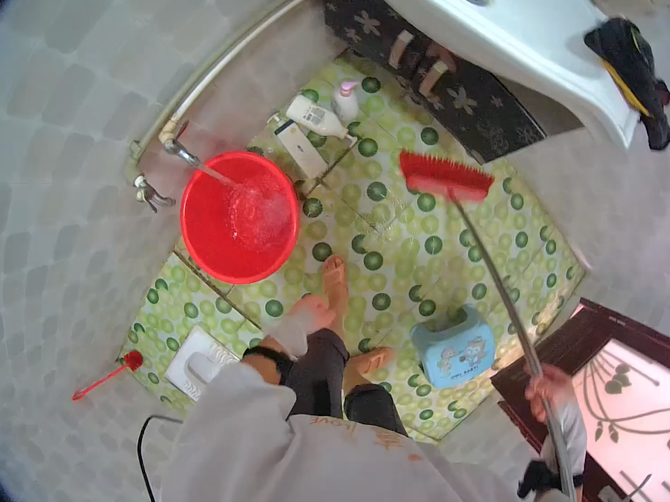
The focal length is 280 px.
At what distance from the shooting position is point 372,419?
677mm

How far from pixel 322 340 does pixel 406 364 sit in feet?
2.189

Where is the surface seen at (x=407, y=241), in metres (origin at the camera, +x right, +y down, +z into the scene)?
(0.278, -0.036, 1.038)

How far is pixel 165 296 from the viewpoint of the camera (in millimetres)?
1076

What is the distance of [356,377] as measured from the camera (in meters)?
1.005

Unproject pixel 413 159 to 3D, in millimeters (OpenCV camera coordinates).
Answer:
(293, -348, 986)

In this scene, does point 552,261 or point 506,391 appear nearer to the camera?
point 506,391

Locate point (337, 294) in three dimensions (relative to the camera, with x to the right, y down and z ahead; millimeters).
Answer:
(10, 161, 1015)

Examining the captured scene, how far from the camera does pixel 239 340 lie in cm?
108.4

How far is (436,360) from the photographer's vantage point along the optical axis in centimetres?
92.0

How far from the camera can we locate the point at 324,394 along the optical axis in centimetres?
51.0

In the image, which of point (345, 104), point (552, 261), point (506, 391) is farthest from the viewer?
point (552, 261)

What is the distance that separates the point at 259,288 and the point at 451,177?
0.879 metres

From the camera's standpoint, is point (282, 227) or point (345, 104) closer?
point (345, 104)

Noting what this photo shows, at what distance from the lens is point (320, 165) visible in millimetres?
972

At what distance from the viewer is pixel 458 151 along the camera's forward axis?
3.163ft

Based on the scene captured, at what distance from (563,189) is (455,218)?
18.42 inches

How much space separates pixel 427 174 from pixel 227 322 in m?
1.005

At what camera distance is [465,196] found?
100.3cm

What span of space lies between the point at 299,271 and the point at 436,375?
0.665m

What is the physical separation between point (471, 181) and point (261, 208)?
820mm

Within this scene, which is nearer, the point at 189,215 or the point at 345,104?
the point at 345,104

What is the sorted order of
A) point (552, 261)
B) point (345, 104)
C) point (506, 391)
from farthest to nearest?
point (552, 261) → point (506, 391) → point (345, 104)
